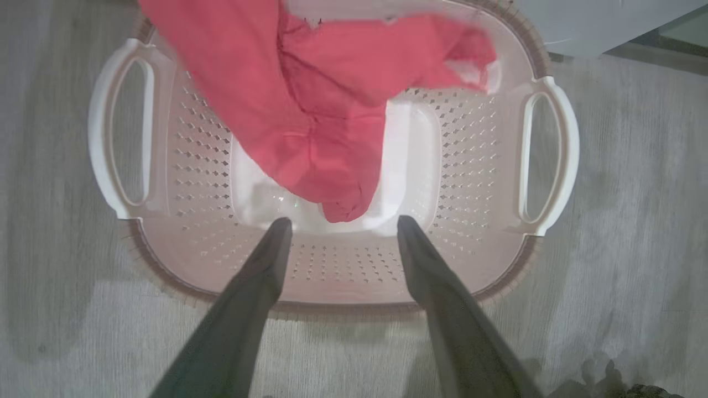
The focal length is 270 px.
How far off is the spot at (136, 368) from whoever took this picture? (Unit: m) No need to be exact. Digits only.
0.33
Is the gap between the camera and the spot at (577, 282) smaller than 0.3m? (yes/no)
no
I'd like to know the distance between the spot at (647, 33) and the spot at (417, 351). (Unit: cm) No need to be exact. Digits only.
51
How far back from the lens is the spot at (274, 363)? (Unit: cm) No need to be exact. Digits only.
36
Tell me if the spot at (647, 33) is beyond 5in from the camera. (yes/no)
yes
